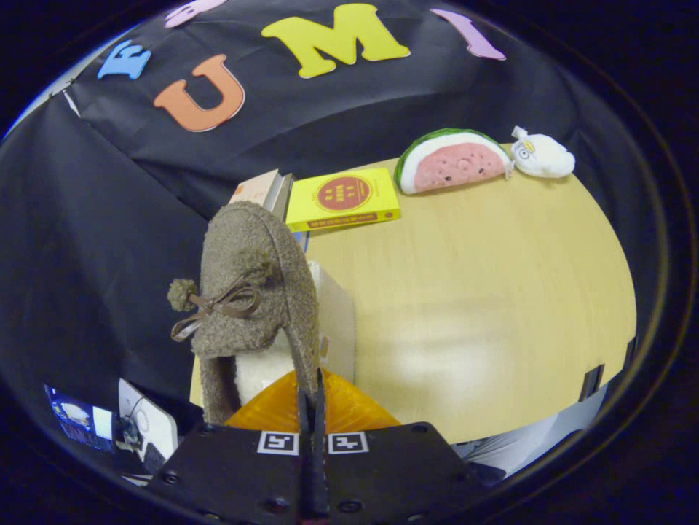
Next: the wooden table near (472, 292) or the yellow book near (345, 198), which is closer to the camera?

The wooden table.

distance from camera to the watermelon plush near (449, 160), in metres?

0.458 meters.

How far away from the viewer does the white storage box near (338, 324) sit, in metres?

0.346 meters.

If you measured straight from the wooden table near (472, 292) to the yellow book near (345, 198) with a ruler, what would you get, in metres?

0.373 meters.

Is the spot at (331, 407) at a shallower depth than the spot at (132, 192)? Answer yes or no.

Yes.

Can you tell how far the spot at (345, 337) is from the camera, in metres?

0.364 meters.

